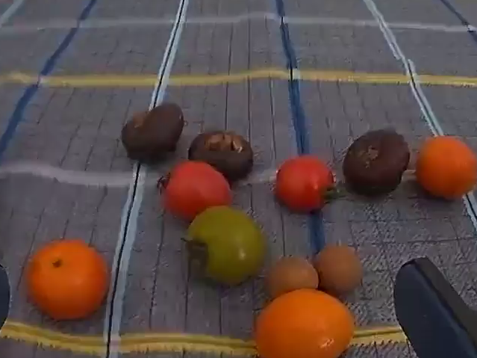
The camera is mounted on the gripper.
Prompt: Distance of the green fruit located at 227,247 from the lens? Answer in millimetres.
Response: 213 mm

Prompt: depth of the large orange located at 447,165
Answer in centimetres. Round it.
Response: 24 cm

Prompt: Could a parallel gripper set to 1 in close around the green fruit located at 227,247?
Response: no

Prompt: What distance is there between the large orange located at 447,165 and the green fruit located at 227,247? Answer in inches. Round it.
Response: 5 in

